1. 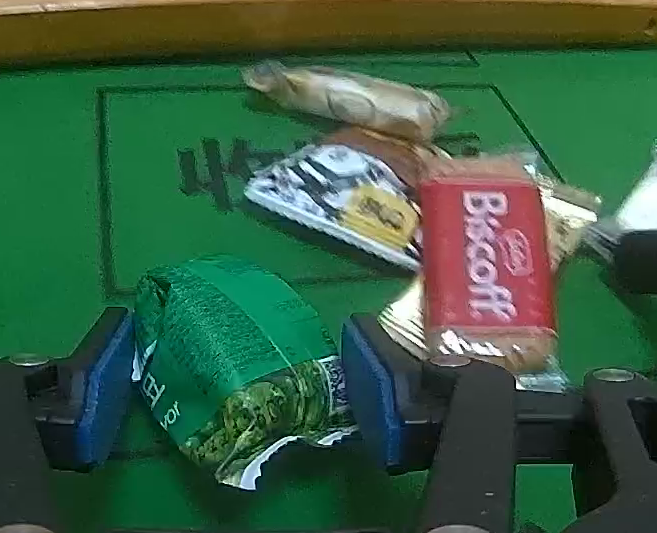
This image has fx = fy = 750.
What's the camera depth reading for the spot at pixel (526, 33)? around 32cm
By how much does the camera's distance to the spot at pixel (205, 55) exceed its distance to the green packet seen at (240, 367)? around 14cm
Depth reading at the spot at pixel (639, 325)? around 21cm
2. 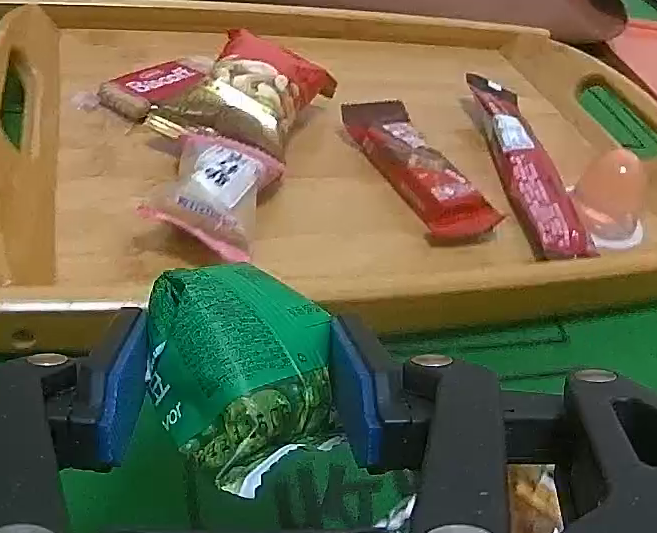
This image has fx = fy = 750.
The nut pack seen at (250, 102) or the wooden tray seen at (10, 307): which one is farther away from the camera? the nut pack
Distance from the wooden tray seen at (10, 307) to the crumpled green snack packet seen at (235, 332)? around 11cm
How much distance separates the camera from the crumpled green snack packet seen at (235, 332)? around 14cm
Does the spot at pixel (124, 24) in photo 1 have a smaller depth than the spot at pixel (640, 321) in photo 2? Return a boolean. true
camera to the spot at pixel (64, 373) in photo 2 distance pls around 10cm
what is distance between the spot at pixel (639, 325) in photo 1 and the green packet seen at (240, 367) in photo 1 around 13cm
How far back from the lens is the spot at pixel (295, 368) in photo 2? around 14cm
